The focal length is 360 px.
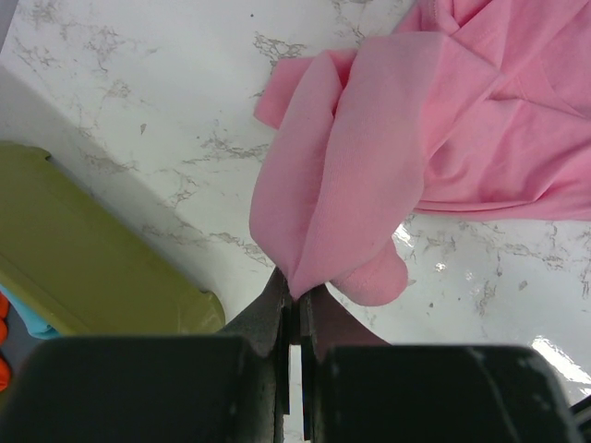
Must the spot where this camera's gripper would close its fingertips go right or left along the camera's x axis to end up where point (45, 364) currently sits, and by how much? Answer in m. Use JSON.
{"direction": "left", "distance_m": 0.022}

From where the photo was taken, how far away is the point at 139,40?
0.347m

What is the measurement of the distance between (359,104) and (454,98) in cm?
12.6

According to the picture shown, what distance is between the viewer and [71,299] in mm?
274

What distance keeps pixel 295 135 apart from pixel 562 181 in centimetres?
24.5

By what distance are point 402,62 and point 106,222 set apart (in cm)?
32.3

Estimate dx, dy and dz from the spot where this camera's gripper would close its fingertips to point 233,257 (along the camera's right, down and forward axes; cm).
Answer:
(-7.3, 1.9, 25.2)

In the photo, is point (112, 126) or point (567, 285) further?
point (112, 126)

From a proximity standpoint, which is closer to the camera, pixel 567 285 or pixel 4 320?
pixel 567 285

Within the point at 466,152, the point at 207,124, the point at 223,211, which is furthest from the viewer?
the point at 223,211

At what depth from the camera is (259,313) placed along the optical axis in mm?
90

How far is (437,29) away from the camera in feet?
0.900

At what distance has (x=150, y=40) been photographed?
1.134 feet

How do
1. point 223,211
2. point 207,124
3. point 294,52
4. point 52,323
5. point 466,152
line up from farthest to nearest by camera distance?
1. point 223,211
2. point 207,124
3. point 294,52
4. point 466,152
5. point 52,323

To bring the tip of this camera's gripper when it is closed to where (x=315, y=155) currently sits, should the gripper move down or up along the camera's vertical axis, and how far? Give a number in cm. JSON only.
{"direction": "up", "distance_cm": 4.6}

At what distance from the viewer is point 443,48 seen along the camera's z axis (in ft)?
0.827

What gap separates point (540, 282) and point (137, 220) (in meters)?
0.426

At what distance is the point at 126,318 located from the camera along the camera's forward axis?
0.298 m

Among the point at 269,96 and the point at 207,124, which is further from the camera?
the point at 207,124

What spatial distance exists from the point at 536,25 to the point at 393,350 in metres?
0.344

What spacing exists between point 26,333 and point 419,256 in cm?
42.6

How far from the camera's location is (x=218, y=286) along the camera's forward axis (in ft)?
1.368

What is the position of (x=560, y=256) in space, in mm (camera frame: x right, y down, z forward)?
(239, 31, 331)

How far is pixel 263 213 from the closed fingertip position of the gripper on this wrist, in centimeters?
2.8

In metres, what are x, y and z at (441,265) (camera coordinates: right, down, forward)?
(0.139, 0.042, 0.356)

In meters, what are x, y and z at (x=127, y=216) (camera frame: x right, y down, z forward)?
(-0.198, -0.007, 0.413)

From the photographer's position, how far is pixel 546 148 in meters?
0.289
